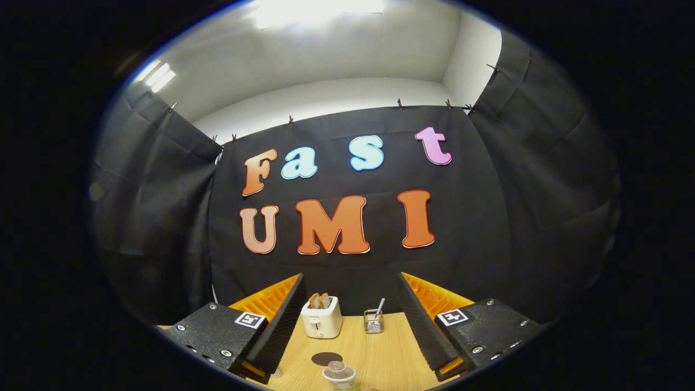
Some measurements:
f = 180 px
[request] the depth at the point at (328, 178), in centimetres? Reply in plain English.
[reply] From the lens, the point at (328, 178) is about 89.2 centimetres away.
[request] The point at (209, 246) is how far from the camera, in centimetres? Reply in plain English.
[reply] The point at (209, 246) appears at a camera distance of 86.8 centimetres.
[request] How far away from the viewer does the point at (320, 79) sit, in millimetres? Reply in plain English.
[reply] Relative to the camera, the point at (320, 79) sits at a depth of 1853 millimetres.
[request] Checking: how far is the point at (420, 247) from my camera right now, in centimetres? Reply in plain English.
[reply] The point at (420, 247) appears at a camera distance of 70.0 centimetres.
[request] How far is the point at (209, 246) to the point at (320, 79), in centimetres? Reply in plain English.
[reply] The segment joining the point at (209, 246) and the point at (320, 79) has a length of 240.2 centimetres.
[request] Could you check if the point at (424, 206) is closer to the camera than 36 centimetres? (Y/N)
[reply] N
